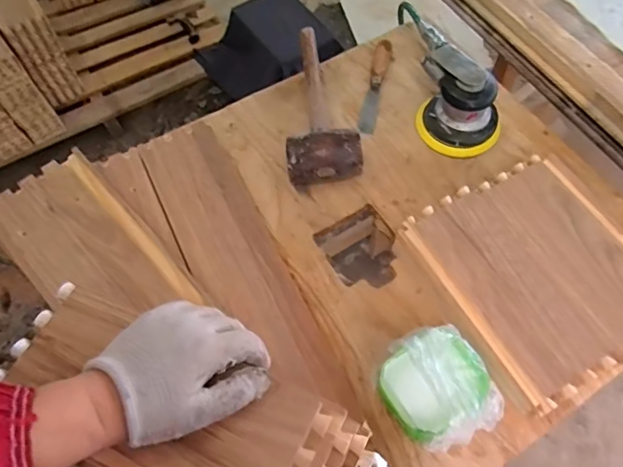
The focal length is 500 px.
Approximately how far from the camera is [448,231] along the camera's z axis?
0.563m

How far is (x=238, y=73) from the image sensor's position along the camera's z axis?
1.629m

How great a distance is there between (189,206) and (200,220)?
26mm

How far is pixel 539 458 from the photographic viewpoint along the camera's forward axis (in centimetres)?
110.0

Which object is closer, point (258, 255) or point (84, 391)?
point (84, 391)

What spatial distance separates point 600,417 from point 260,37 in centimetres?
143.0

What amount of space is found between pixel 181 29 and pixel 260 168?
1.261m

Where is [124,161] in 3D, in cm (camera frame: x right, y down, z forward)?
(-23.5, -9.1, 64.7)

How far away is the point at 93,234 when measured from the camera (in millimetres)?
534

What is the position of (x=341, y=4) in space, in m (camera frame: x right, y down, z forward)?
(0.116, -0.874, 1.890)

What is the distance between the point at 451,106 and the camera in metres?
0.638

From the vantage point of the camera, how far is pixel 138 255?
0.521 m

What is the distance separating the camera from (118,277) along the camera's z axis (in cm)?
51.2

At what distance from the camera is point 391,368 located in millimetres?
490

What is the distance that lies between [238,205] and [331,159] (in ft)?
0.415

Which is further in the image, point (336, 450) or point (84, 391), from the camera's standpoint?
point (336, 450)

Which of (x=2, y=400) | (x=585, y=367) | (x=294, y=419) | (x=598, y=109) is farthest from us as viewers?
(x=598, y=109)

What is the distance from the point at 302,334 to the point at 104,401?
0.224 meters

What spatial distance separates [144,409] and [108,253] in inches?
8.91

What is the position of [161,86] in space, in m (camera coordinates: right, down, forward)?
(-0.471, -0.463, 1.611)

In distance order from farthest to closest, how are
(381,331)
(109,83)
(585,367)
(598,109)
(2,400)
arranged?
(109,83) > (598,109) > (381,331) > (585,367) > (2,400)

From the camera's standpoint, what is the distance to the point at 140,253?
0.520 meters

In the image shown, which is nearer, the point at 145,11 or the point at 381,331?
the point at 381,331
